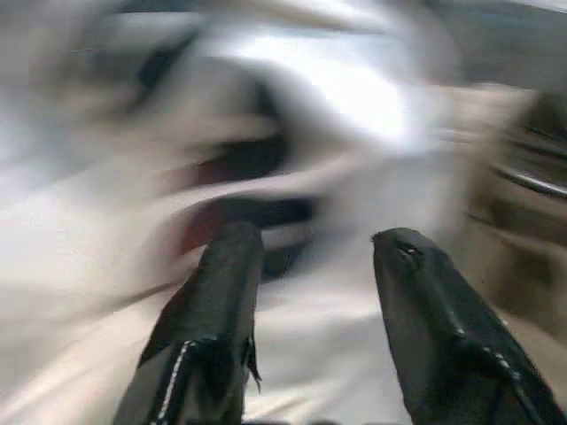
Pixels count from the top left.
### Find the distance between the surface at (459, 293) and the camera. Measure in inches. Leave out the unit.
2.6

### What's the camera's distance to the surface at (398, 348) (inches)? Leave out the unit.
3.1

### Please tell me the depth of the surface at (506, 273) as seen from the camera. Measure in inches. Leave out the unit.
33.2

